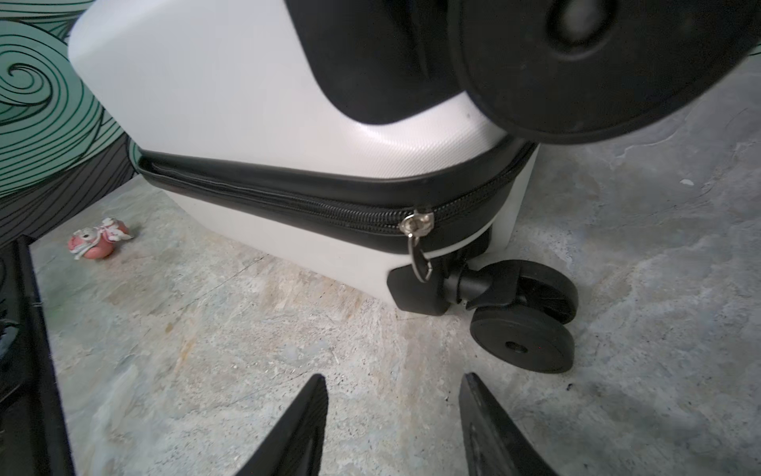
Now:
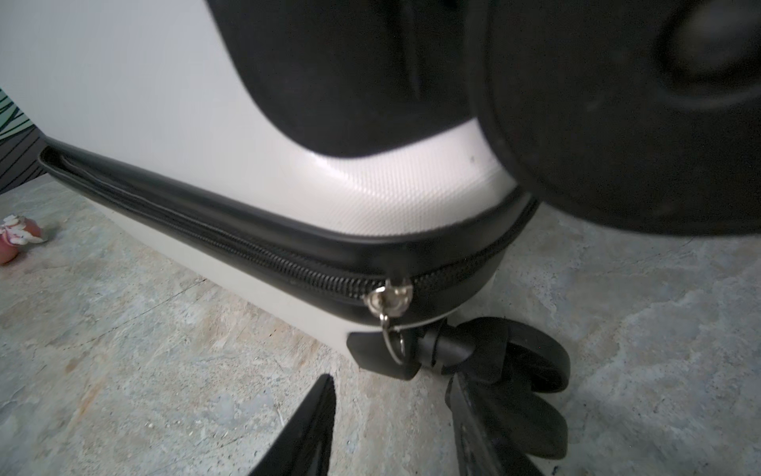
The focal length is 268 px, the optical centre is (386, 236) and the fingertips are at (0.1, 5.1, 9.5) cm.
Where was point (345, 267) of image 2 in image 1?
[383, 205]
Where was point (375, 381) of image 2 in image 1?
[410, 327]
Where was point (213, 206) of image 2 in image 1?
[283, 178]
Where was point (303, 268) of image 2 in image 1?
[355, 214]
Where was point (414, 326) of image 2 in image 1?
[439, 255]
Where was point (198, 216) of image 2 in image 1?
[271, 189]
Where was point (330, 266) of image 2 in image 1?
[375, 209]
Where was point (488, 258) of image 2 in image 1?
[493, 195]
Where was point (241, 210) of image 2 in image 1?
[308, 176]
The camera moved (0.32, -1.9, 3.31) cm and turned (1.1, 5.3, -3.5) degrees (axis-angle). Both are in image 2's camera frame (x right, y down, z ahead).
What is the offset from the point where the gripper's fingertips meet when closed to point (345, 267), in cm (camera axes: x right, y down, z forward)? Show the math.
Match in image 1: (383, 205)
Lens distortion: small, but non-square pixels can throw off triangulation
Depth by eye ≈ 8.5 cm
Right of the camera = (x − centre x) × depth ÷ focal length = (345 − 386) × 8.5 ÷ 268 = -1.3 cm
Down from the camera = (y − centre y) × depth ÷ focal length = (267 − 236) × 8.5 ÷ 268 = 1.0 cm
From the fingertips = (right, down, depth) − fingertips = (-1.3, 1.0, 8.5) − (0.1, 5.1, 9.5) = (-1.4, -4.1, -1.0) cm
Between the fingers? no
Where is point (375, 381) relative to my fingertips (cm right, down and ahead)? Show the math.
Match in image 1: (410, 327)
Lens distortion: small
Without the rotation = (410, 327) rotated by (-1.1, -5.3, 3.5) degrees = (379, 333)
Disparity in y = 333 − 381 = -48 px
Pixels from centre = 333 − 236 = 97 px
Depth = (focal length × move down − pixels from centre × move ahead) ÷ disparity = (268 × (-1.9) − 97 × 3.31) ÷ (-48) = (-509.2 − 321.07) ÷ (-48) = -830.27 ÷ (-48) = 17.3 cm
Right of the camera ≈ -0.7 cm
Down from the camera ≈ 8.8 cm
From the fingertips = (right, down, depth) − fingertips = (-0.7, 8.8, 17.3) − (0.1, 5.1, 9.5) = (-0.8, 3.7, 7.8) cm
Between the fingers? no
